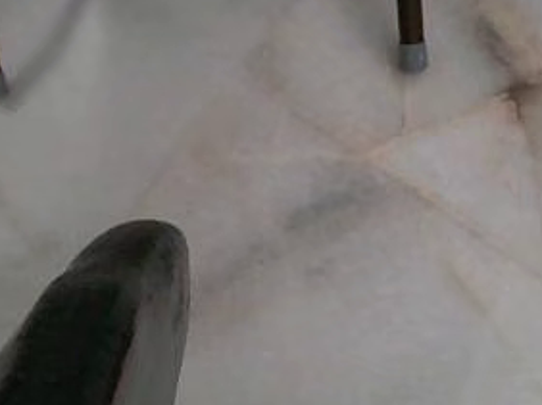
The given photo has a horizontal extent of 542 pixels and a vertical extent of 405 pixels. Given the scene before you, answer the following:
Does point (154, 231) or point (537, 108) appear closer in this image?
point (154, 231)

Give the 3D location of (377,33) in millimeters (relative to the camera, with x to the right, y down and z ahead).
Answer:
(97, -152, 706)

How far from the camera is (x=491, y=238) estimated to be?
2.132 ft

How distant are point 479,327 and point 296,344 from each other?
0.15m

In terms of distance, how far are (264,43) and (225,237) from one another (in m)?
0.19

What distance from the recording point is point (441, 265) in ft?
2.14

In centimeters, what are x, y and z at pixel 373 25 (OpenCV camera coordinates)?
(9.3, -16.0, 70.9)

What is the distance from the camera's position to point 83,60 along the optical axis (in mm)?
765

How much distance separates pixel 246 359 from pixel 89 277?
604mm

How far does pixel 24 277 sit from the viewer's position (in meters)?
0.73

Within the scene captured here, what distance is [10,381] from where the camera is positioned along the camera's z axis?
6.4 cm

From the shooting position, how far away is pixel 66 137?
2.456 ft

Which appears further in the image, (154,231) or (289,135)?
(289,135)

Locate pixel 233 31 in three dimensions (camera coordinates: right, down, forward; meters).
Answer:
(-0.035, -0.161, 0.738)

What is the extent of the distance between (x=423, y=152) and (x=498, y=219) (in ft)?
0.28

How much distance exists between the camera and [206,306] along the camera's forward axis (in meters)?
0.69

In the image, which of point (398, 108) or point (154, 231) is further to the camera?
point (398, 108)

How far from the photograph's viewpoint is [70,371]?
0.06 meters

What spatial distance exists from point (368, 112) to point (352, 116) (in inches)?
0.55

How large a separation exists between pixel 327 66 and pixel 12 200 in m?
0.33

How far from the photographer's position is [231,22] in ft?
2.43
